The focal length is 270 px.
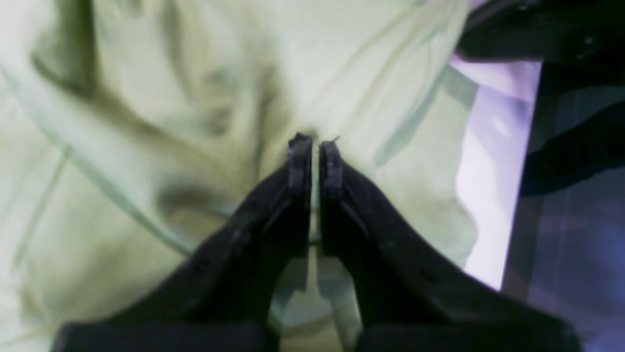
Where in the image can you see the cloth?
[147,98]

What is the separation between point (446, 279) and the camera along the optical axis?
0.056 m

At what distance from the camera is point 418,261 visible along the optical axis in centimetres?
6.0

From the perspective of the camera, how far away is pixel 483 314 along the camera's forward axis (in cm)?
4.8
